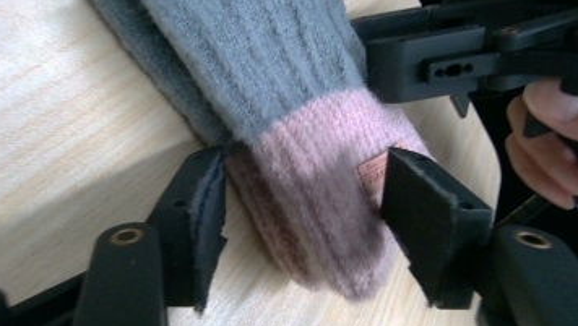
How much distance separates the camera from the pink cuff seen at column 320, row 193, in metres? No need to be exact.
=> Depth: 0.11 metres.
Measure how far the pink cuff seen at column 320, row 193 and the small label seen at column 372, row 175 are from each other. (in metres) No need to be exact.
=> approx 0.02 metres
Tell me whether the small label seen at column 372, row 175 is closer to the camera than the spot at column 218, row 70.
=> Nope
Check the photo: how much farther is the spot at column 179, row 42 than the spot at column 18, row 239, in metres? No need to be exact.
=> 0.02 metres farther.
